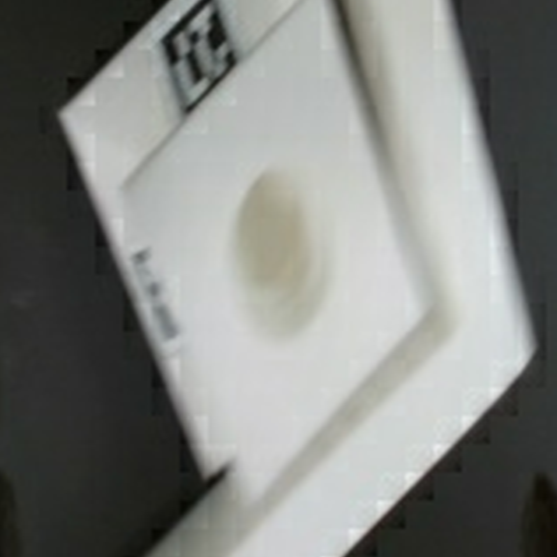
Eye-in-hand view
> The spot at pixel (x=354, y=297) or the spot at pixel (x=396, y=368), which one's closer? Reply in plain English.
In this photo, of the spot at pixel (x=396, y=368) and the spot at pixel (x=354, y=297), the one closer to the camera is the spot at pixel (x=354, y=297).
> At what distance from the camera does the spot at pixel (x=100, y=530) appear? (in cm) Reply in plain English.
Along the camera's viewing axis, the spot at pixel (x=100, y=530) is 20.0 cm out.
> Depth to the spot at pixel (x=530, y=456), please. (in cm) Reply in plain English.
From where the picture was taken, the spot at pixel (x=530, y=456) is about 23.3 cm away.
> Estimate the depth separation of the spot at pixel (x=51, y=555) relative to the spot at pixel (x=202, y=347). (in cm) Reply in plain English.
Along the optical axis, the spot at pixel (x=51, y=555) lies beyond the spot at pixel (x=202, y=347) by 6.2 cm.
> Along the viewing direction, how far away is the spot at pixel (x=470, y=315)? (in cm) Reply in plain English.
From the lens, the spot at pixel (x=470, y=315) is about 18.5 cm away.
